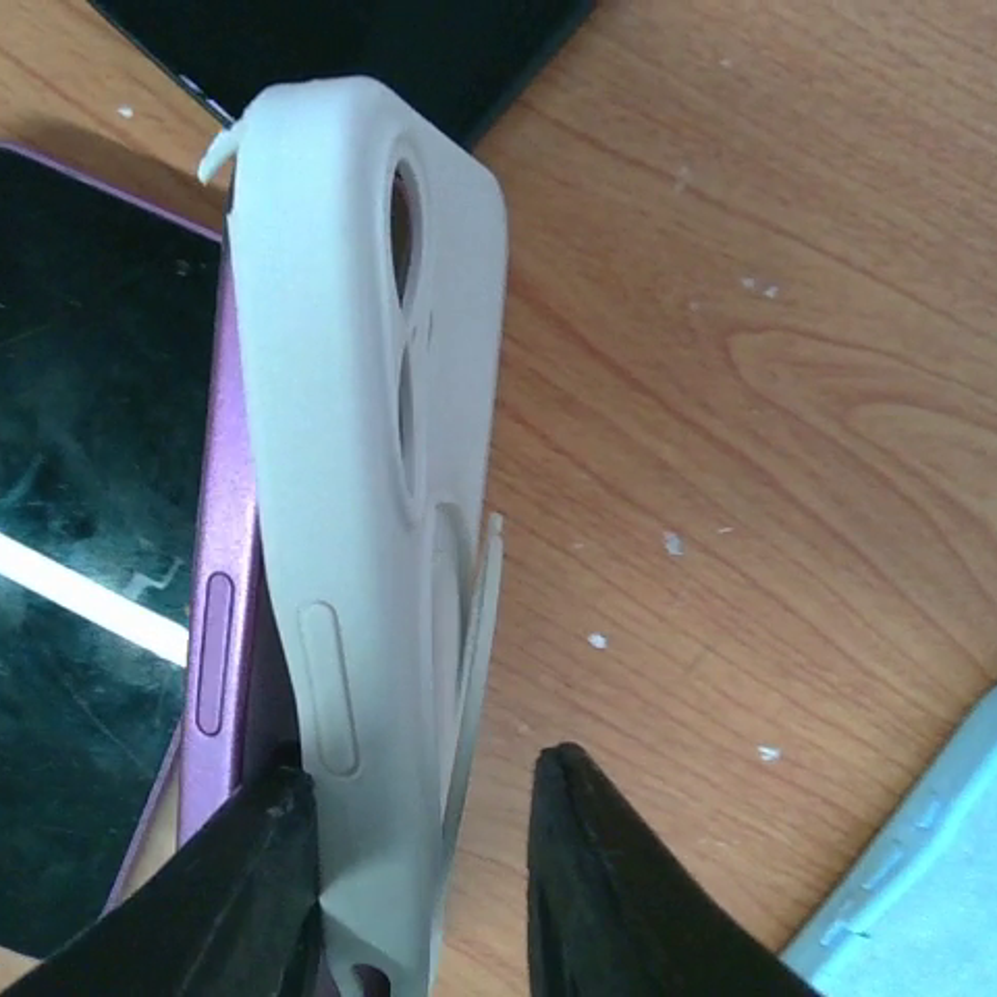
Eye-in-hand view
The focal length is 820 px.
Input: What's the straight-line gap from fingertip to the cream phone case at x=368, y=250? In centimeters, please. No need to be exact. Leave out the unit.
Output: 6
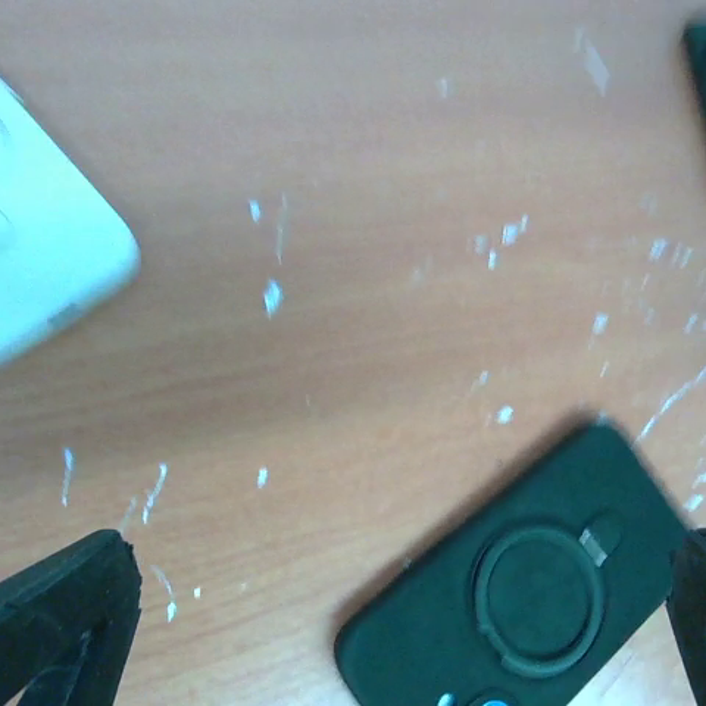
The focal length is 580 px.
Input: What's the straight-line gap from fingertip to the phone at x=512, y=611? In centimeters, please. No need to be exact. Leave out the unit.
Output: 14
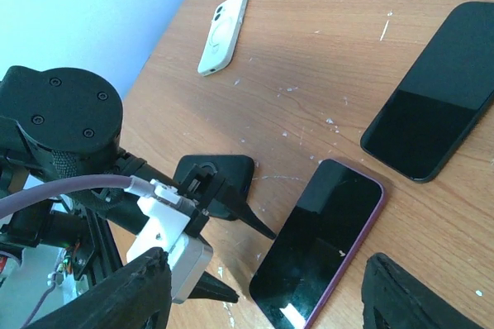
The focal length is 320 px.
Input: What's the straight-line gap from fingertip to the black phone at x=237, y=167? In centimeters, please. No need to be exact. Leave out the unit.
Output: 28
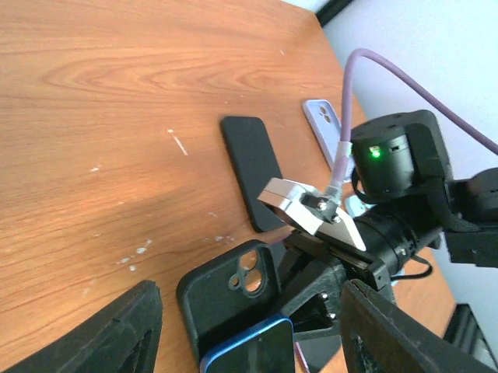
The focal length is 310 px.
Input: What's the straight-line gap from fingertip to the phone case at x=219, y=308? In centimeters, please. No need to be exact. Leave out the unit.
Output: 12
